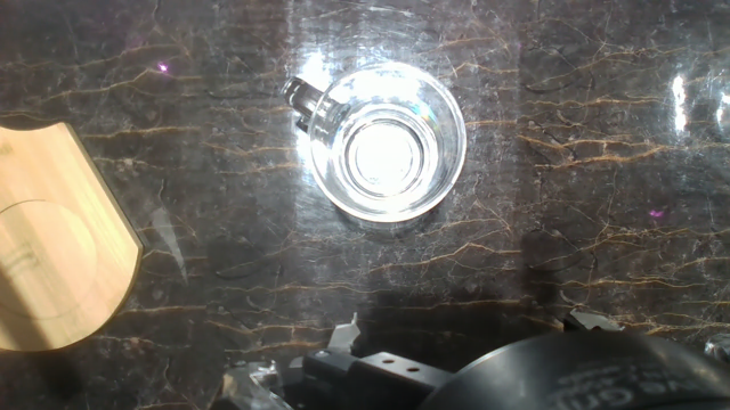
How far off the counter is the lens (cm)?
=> Roughly 42.5 cm
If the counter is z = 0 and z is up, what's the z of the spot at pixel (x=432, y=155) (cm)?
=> Roughly 0.0 cm
